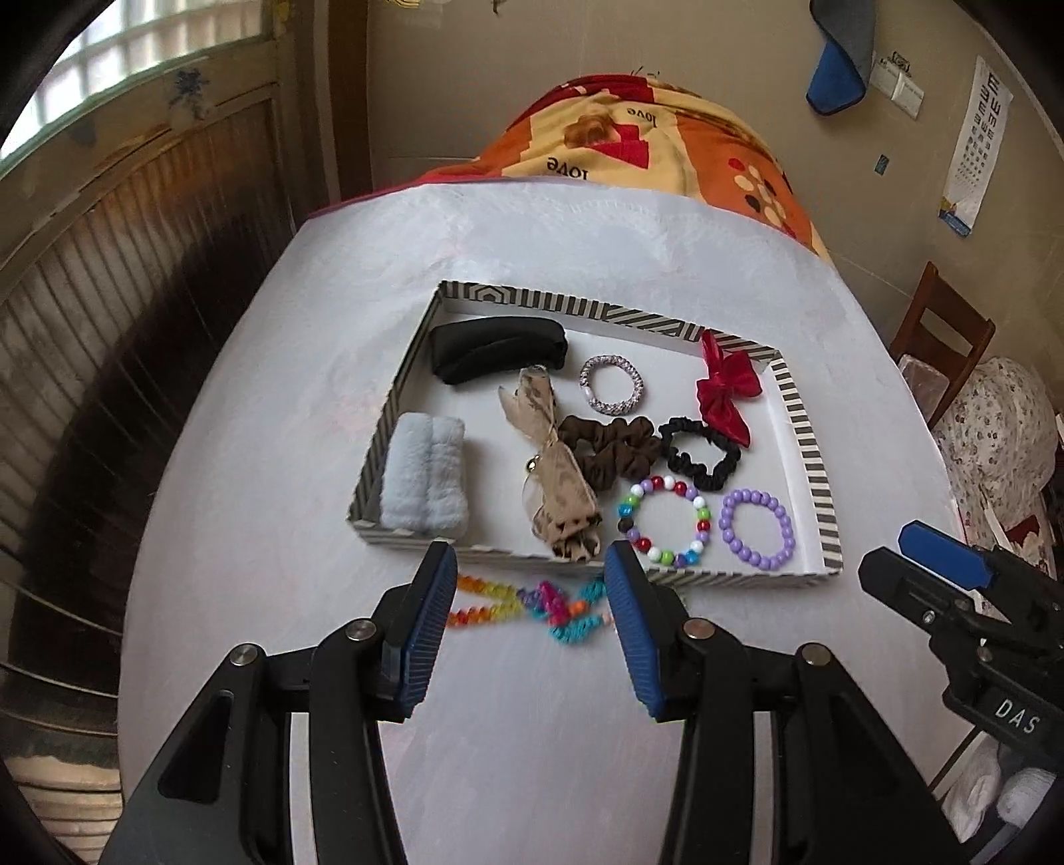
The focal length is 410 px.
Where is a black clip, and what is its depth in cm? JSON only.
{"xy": [499, 348], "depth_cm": 29.7}
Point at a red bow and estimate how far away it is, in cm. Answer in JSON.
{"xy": [725, 385], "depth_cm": 32.2}
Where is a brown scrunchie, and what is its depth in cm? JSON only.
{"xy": [609, 452], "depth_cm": 26.9}
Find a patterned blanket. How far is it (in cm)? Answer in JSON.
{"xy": [639, 142], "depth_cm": 42.3}
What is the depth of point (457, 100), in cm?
51.5
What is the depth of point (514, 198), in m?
0.389
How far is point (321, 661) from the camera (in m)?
0.063
